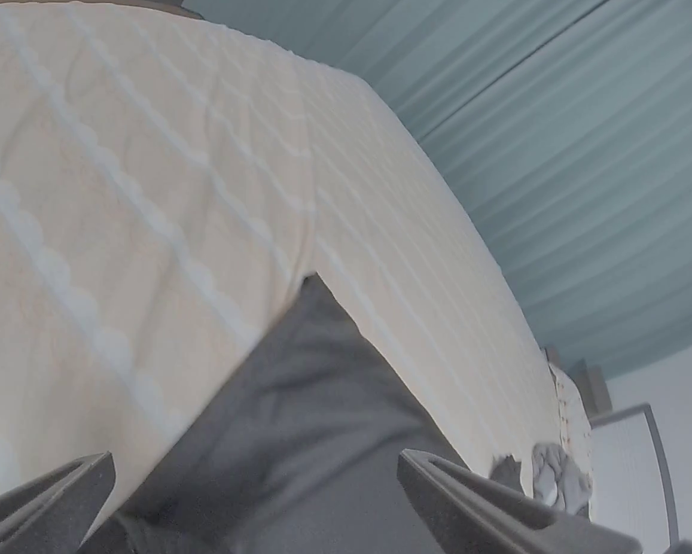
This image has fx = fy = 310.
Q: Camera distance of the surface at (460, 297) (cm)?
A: 61 centimetres from the camera.
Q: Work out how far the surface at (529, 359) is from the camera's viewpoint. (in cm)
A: The depth is 100 centimetres.
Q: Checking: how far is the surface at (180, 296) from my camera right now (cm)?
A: 17 centimetres.
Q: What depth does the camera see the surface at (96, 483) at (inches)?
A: About 2 inches from the camera.
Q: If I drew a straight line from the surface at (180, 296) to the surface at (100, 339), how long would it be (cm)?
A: Somewhere around 6 centimetres.
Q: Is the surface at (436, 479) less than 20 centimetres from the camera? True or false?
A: True.
